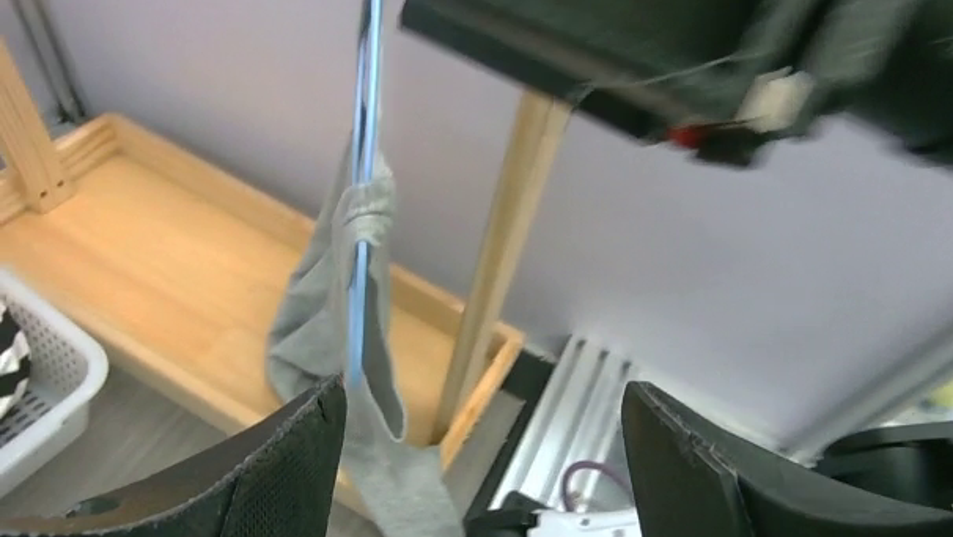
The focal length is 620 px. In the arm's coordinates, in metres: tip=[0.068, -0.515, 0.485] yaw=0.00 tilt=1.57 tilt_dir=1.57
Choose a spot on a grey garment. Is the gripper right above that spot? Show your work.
Grey garment: at (397, 477)
Where the gripper would land: (490, 390)
Offset right in the image: about -0.001 m
Offset up in the image: about 0.156 m, ignoring height (the point only appears below the landing spot because of the viewpoint)
Image right, in the arm's axes = (cos(yaw), sin(yaw)) = (cos(0.00), sin(0.00)) = (1.000, 0.000)
Image up, in the arm's axes = (-sin(yaw), cos(yaw)) = (0.000, 1.000)
Move = offset right * image right + offset up * image up = -0.001 * (1.000, 0.000) + 0.156 * (0.000, 1.000) = (-0.001, 0.156) m
Goal = tip + move = (0.068, -0.515) + (-0.001, 0.156) = (0.067, -0.359) m
Length of the move = sqrt((-0.001)^2 + 0.156^2) = 0.156 m
Lined up (within 0.02 m)? 0.156 >= 0.02, so no
